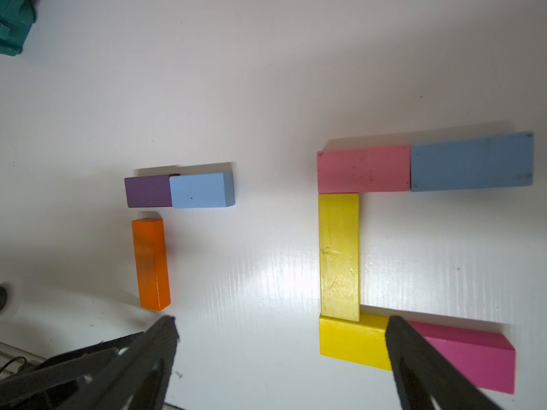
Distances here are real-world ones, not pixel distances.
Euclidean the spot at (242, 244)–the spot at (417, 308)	14.6 cm
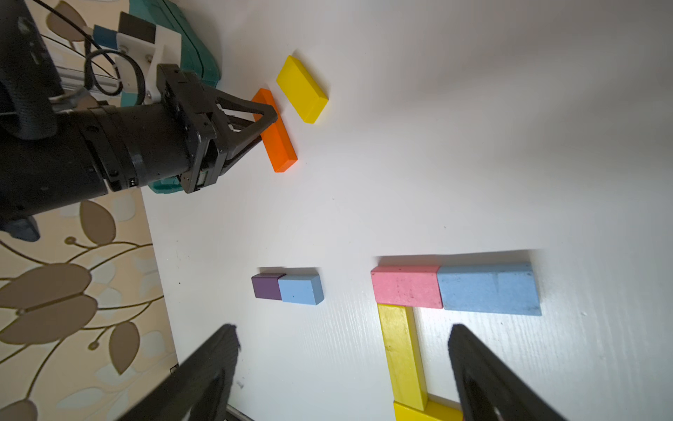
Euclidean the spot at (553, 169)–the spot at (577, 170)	1.1 cm
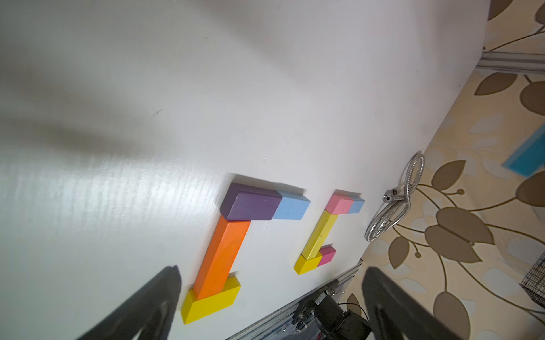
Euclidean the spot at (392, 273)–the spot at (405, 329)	77.5 cm
